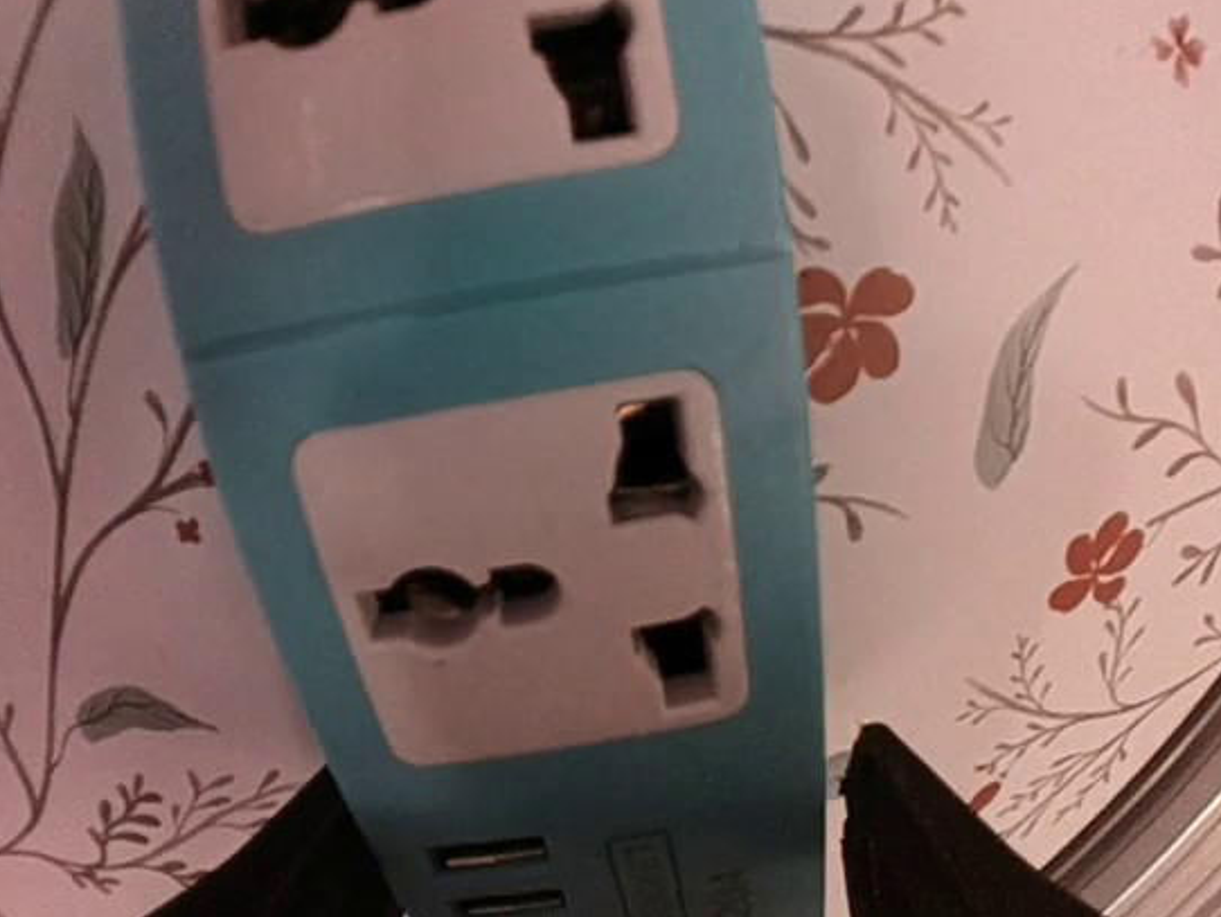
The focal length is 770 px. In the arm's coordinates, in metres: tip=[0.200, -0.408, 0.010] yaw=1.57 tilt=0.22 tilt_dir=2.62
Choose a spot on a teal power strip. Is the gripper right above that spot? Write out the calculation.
Teal power strip: pixel (413, 316)
Going straight down, the gripper lands at: (626, 771)
Offset right in the image ≈ -0.018 m
Offset up in the image ≈ 0.064 m
Image right, in the arm's axes = (cos(yaw), sin(yaw)) = (cos(1.57), sin(1.57)) = (0.001, 1.000)
Image up, in the arm's axes = (-sin(yaw), cos(yaw)) = (-1.000, 0.001)
Move = offset right * image right + offset up * image up = -0.018 * (0.001, 1.000) + 0.064 * (-1.000, 0.001) = (-0.064, -0.018) m
Target = tip + move = (0.200, -0.408) + (-0.064, -0.018) = (0.136, -0.426) m
Length of the move = sqrt((-0.064)^2 + (-0.018)^2) = 0.066 m
Lined up (within 0.02 m)? 0.066 >= 0.02, so no
